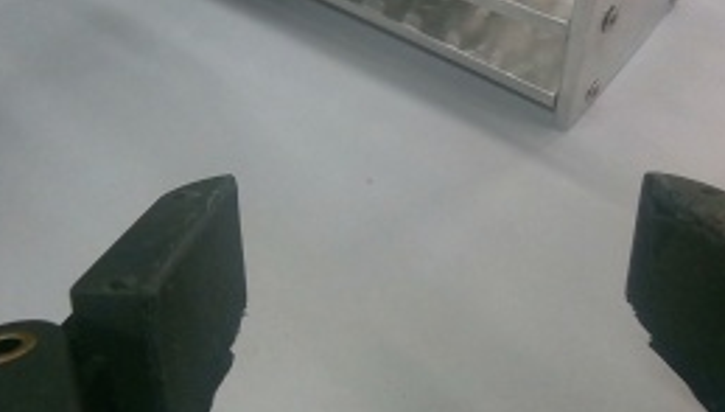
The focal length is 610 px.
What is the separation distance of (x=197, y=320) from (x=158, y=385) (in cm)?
1.2

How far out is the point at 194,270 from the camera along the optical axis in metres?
0.08

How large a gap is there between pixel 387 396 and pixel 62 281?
0.384ft

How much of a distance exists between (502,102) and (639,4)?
58 millimetres

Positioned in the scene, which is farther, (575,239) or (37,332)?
(575,239)

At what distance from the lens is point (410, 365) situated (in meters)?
0.17

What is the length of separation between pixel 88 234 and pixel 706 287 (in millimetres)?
199

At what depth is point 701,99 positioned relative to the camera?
0.718 ft

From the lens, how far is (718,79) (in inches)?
8.79

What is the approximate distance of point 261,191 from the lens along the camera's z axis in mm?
220

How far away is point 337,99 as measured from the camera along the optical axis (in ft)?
0.80

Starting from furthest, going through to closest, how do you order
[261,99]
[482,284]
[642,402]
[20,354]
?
[261,99]
[482,284]
[642,402]
[20,354]

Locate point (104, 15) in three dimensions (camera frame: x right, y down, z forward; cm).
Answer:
(-12.3, -9.1, 30.0)

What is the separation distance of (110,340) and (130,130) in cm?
19.4

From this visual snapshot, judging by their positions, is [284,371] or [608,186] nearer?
[284,371]

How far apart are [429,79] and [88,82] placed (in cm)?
14.8

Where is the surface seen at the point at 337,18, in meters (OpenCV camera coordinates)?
(-0.011, -0.084, 0.277)

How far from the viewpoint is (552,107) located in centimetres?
21.8

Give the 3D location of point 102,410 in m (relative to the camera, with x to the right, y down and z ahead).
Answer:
(-0.031, 0.024, 0.073)

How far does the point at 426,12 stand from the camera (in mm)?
239

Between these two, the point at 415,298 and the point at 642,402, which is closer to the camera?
the point at 642,402

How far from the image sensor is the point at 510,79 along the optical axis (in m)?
0.22

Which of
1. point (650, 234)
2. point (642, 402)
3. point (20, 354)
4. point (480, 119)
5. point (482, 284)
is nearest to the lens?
point (20, 354)
